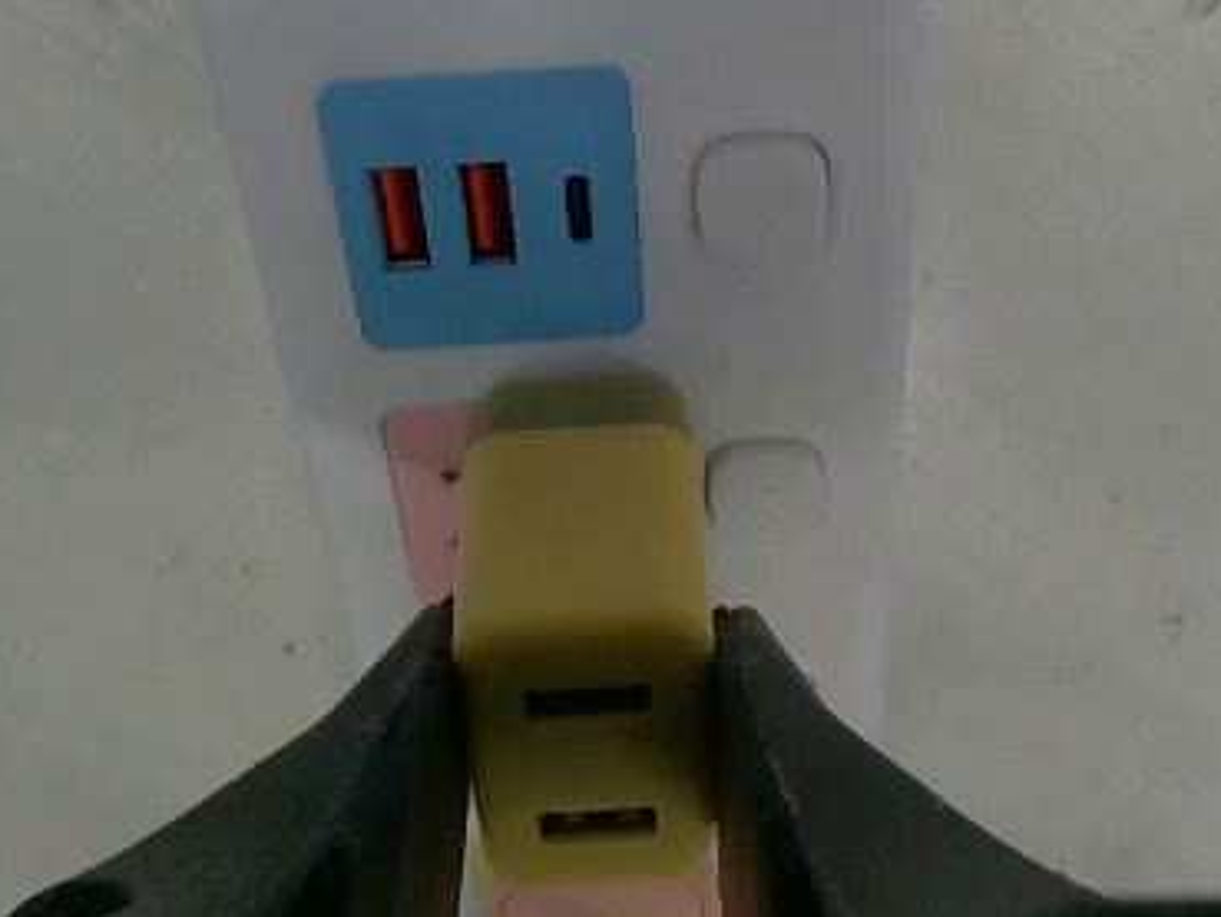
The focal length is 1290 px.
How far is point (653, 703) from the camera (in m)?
0.13
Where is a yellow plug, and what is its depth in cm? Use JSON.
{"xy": [580, 604], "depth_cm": 12.9}
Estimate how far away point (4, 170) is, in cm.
17.8
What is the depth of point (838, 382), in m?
0.16
